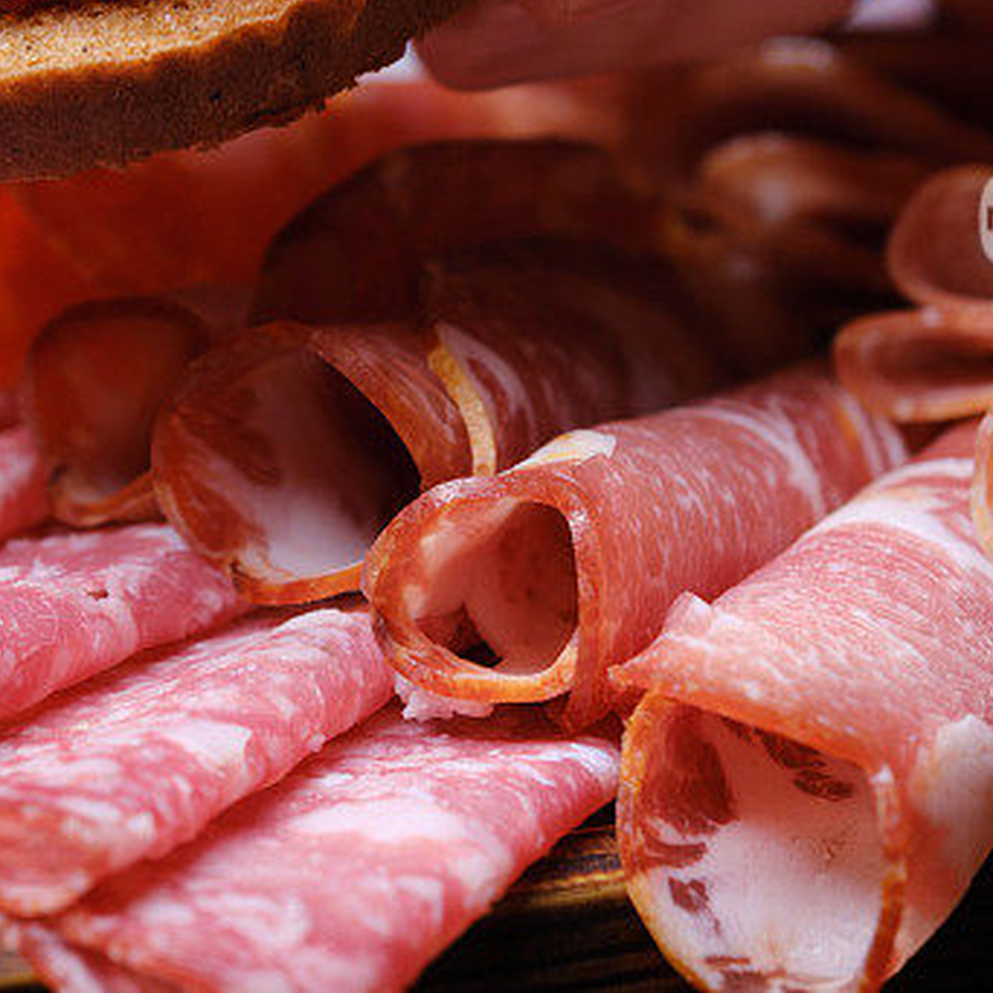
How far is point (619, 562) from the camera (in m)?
0.40
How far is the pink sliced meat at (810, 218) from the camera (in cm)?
46.7
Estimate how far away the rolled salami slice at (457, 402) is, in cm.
41.5
